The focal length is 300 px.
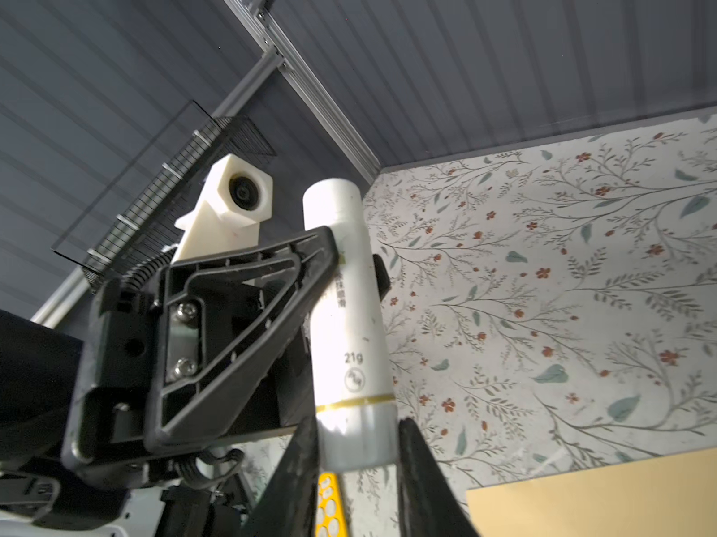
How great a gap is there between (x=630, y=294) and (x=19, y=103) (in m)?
0.893

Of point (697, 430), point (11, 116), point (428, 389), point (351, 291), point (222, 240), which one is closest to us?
point (351, 291)

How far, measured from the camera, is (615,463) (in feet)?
0.852

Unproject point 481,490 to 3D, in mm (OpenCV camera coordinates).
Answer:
(125, 212, 310)

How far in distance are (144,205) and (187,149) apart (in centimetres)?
13.3

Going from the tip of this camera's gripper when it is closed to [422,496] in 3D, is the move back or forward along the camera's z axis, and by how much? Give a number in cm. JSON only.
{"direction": "back", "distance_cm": 3.1}

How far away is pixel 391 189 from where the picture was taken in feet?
2.487

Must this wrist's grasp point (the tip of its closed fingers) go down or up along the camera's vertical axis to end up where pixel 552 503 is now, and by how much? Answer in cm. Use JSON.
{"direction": "down", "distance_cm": 14.7}

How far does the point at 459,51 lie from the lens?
0.501m

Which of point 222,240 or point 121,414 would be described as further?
point 222,240

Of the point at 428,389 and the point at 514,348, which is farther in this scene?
the point at 428,389

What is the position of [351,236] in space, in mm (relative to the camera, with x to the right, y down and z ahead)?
(-3, -10, 105)

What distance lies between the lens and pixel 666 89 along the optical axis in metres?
0.396

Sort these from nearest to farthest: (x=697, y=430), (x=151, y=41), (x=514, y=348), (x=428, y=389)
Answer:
(x=697, y=430)
(x=514, y=348)
(x=428, y=389)
(x=151, y=41)

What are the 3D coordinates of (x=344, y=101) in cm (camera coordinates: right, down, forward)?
(-3.5, -39.9, 75.9)

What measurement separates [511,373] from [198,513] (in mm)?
437

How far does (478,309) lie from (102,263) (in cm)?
65.5

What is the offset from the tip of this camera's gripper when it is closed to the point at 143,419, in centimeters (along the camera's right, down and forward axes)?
(-7.7, 0.3, 1.5)

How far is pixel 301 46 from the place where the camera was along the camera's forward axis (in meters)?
0.687

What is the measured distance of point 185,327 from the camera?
0.379 feet

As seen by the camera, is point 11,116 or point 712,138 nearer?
point 712,138

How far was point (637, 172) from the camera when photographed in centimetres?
38.0

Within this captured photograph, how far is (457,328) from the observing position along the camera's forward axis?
428 millimetres

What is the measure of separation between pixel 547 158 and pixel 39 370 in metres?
0.614

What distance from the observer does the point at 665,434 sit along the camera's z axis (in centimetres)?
25.1

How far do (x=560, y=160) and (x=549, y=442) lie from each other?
384 millimetres

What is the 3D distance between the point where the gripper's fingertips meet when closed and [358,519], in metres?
0.368
